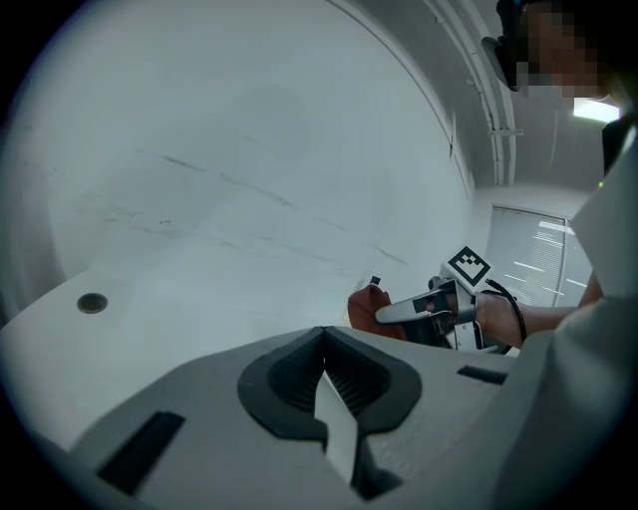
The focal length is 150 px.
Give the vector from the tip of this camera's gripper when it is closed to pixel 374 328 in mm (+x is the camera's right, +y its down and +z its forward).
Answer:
(77, 63, 106)

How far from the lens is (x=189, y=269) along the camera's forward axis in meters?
0.283

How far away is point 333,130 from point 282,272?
1.445 feet

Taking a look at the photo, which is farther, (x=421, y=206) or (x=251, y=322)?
(x=421, y=206)

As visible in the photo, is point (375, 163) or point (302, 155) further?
point (375, 163)

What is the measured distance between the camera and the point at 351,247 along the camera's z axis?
51.0 centimetres

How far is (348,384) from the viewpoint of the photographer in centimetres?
7.8

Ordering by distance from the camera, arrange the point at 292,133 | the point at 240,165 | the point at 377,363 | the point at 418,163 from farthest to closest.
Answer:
the point at 418,163 > the point at 292,133 > the point at 240,165 > the point at 377,363

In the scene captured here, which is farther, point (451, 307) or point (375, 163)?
point (375, 163)

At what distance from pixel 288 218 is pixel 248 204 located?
104mm

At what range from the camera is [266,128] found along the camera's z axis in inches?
11.45

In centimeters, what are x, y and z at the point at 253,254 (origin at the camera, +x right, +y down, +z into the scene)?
(-16.5, 0.1, 35.5)

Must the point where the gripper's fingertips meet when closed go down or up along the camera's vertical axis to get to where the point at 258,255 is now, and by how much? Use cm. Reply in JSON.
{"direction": "up", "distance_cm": 5.0}

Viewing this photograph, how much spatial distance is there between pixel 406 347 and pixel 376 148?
0.605m

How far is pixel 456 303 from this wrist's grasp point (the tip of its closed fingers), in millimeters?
190

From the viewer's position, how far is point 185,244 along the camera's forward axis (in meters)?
0.269

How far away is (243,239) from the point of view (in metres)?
0.335

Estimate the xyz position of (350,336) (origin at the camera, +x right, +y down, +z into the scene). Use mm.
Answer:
(20, 56, 94)

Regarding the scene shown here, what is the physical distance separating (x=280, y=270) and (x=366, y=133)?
0.534 meters

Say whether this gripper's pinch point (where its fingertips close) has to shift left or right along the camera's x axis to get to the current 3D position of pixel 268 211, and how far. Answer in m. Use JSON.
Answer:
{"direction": "left", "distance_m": 0.134}

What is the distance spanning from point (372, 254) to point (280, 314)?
0.399 meters

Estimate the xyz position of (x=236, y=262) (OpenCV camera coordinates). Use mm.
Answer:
(-203, 20, 338)

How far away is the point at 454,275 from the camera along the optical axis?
172 mm

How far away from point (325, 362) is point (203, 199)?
1.205ft

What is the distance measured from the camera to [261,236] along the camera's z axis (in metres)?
0.355

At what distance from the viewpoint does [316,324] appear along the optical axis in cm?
51.0

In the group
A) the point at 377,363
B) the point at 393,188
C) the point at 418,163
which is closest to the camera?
the point at 377,363
